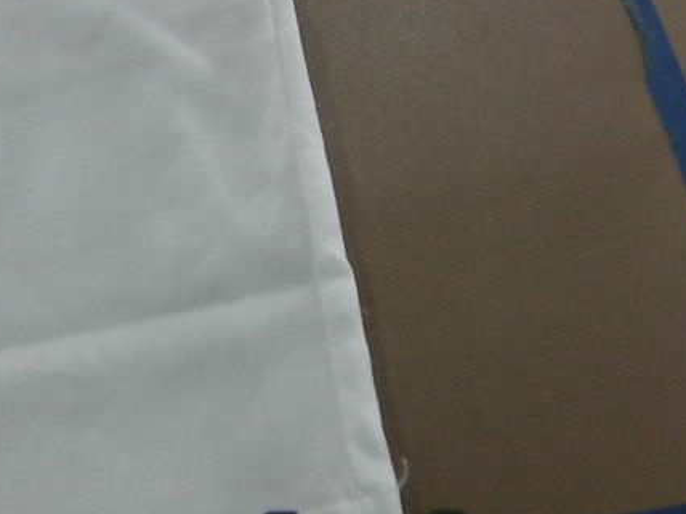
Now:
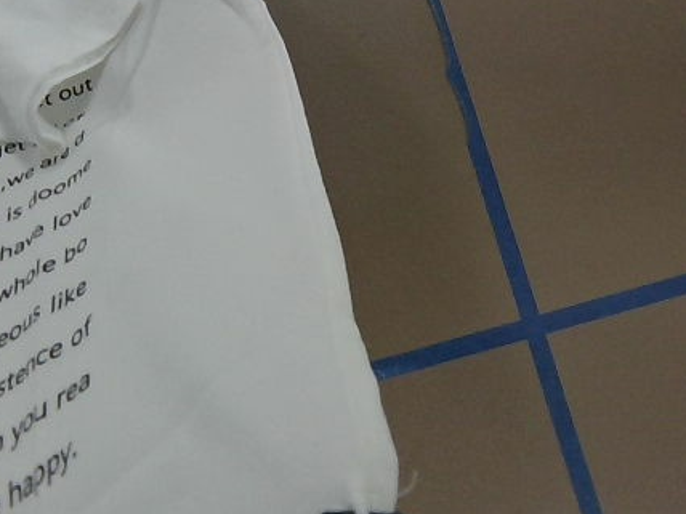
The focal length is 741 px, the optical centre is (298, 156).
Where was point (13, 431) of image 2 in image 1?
out of view
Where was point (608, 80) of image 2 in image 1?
out of view
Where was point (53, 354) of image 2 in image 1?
out of view
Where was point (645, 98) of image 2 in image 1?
out of view
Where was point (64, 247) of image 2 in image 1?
out of view
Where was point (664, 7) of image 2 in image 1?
out of view
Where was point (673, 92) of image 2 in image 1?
out of view
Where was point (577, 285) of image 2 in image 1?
out of view
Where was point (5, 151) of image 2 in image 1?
out of view
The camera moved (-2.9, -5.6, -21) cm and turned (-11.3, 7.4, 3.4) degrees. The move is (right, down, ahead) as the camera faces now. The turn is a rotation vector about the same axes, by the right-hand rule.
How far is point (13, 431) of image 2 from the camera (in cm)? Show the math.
Same point in image 1: out of view, so can't triangulate
Estimated depth ≈ 30.6 cm
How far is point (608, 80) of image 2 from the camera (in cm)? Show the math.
Same point in image 1: out of view, so can't triangulate
Estimated depth ≈ 41.2 cm
